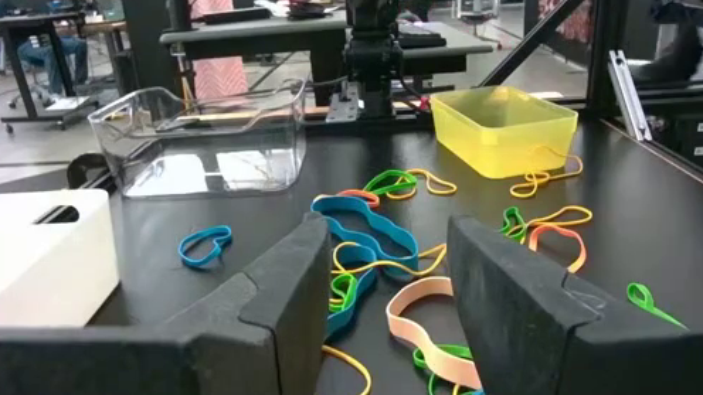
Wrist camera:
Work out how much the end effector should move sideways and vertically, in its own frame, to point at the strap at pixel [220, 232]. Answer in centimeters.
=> 14 left and 18 down
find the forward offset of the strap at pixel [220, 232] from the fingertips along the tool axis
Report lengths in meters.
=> 0.32
